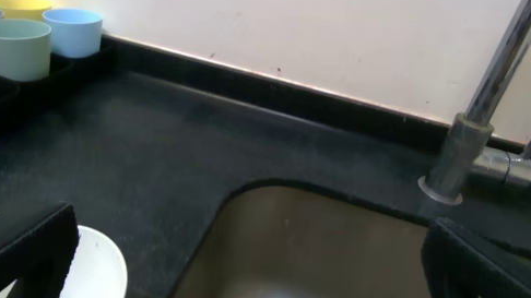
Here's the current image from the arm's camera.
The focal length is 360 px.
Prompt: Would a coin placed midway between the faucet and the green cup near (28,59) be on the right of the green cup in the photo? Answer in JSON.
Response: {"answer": "yes"}

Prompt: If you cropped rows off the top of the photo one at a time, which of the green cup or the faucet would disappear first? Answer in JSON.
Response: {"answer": "the green cup"}

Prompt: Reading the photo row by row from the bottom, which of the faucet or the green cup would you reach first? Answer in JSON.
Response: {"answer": "the faucet"}

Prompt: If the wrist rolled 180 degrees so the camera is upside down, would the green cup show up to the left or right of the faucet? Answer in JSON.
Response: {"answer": "right"}

